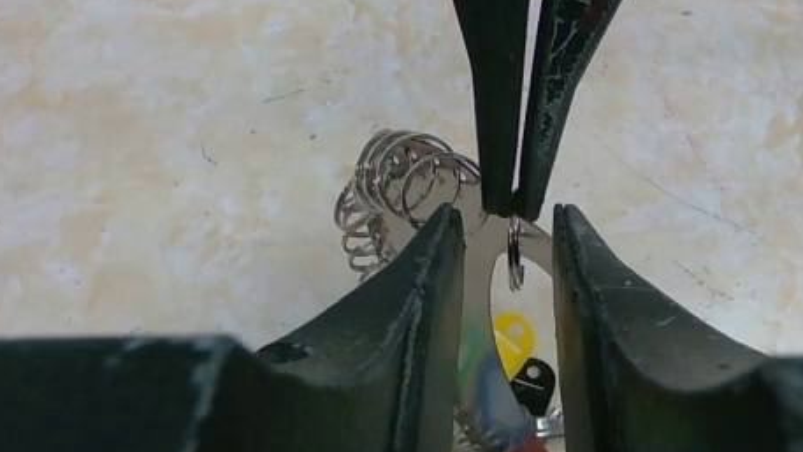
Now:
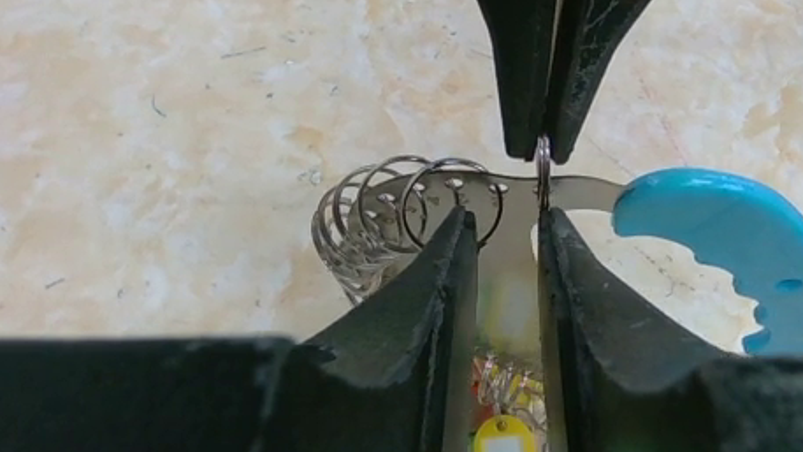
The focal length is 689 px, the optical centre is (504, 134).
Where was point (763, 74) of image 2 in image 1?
[779, 85]
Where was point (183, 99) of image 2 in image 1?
[231, 145]
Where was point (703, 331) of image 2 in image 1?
[745, 338]
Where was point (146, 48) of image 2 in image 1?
[190, 97]
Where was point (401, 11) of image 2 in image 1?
[429, 45]
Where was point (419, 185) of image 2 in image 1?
moved
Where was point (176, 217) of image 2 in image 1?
[239, 261]
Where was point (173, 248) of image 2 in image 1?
[239, 291]
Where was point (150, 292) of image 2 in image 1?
hidden
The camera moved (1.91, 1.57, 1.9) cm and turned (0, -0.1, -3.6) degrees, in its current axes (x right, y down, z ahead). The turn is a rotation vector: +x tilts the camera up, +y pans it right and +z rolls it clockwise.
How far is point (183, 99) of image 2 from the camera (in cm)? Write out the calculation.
In image 1: (231, 145)
Lens distortion: small
Corrected for the turn = (231, 145) rotated by (0, 0.1, 3.6) degrees = (232, 128)
Shift in x = 232 - 183 = 49 px
Pixels from centre = 232 - 504 = -272 px
Depth = (focal length * move right - pixels from centre * move ahead) / shift = (689 * 1.91 - (-272) * 1.9) / 49 = (1315.99 - (-516.8)) / 49 = 1832.79 / 49 = 37.4 cm
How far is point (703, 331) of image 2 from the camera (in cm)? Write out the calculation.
In image 1: (745, 338)
Lens distortion: small
Corrected for the turn = (745, 338) rotated by (0, 0.1, 3.6) degrees = (733, 353)
Shift in x = 733 - 703 = 30 px
Pixels from centre = 733 - 504 = 229 px
Depth = (focal length * move right - pixels from centre * move ahead) / shift = (689 * 1.91 - 229 * 1.9) / 30 = (1315.99 - 435.1) / 30 = 880.89 / 30 = 29.4 cm
